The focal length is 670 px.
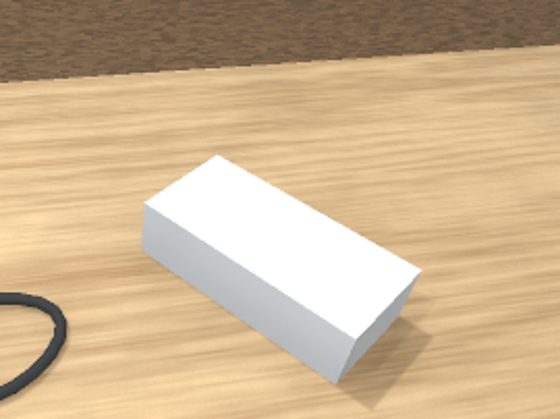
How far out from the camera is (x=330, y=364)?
0.260 meters

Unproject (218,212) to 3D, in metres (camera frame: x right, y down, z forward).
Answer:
(-0.026, 0.001, 0.285)

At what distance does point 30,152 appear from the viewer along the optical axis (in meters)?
0.339

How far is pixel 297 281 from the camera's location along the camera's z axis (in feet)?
0.863

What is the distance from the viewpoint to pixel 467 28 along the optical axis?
2.449 m

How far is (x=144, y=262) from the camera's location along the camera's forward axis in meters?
0.294

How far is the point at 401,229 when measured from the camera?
1.129ft

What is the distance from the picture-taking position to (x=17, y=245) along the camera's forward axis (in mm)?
287

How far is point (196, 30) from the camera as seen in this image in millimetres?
2174
